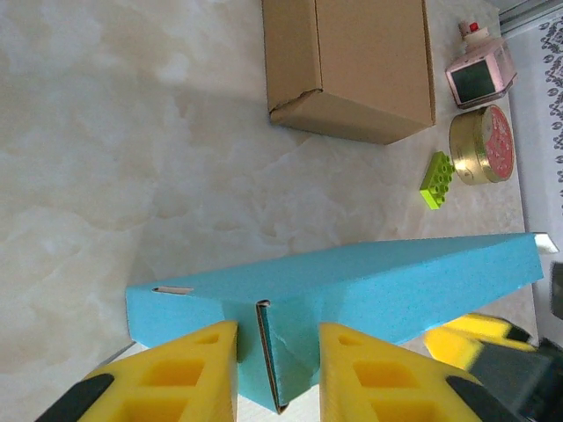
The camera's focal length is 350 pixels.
If the image were mistakenly rotated a full 360 degrees, which side of centre would the green brick near (437, 178) land on, left or right?
Answer: right
Scanning sideways across the image, starting from which edge, right or left, would the round tin near (481, 145) turn up later?
Answer: left
